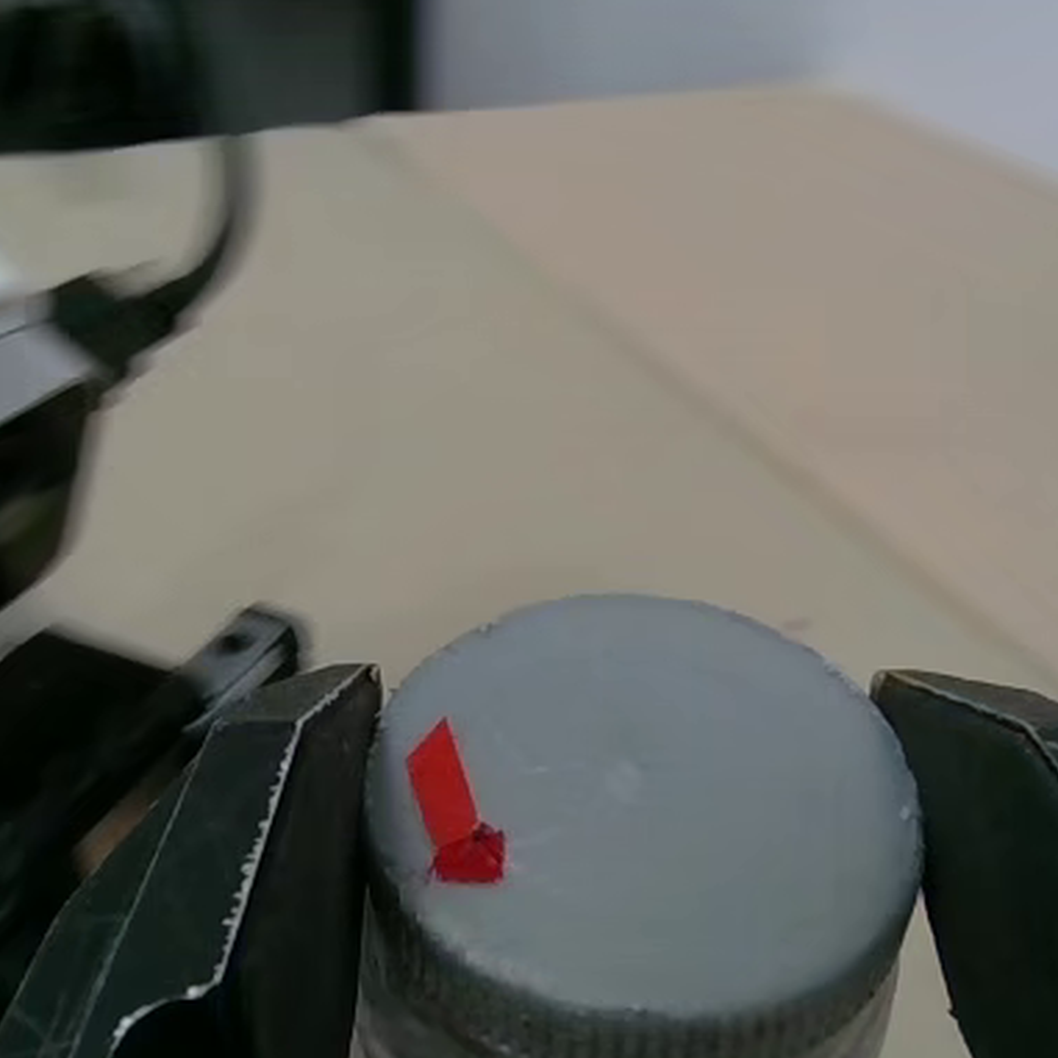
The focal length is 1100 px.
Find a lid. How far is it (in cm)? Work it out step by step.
Pixel: (645, 820)
Endpoints: (370, 840), (917, 840)
Apparent size = 917 - 370 = 547 px
True size ~ 4.3 cm
Distance = focal length * true size / apparent size = 1100 * 4.3 / 547 = 8.6 cm
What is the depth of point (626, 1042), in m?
0.08
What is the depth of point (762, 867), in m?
0.09
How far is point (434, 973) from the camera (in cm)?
8.1
